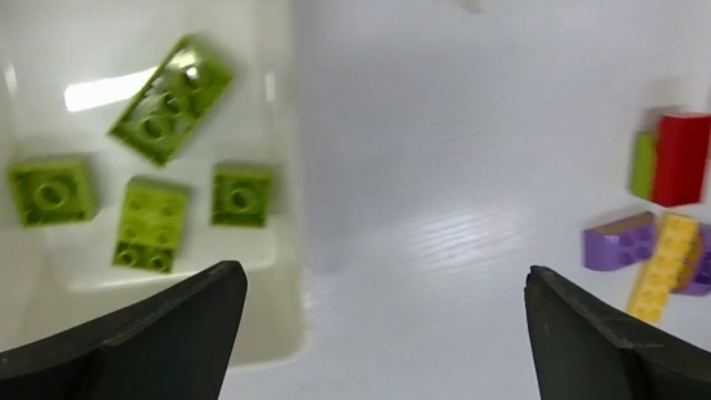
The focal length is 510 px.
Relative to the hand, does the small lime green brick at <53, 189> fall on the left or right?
Left, no doubt.

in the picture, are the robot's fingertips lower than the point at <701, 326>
No.

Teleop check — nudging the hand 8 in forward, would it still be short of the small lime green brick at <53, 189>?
no

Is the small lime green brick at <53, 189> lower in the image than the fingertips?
No.

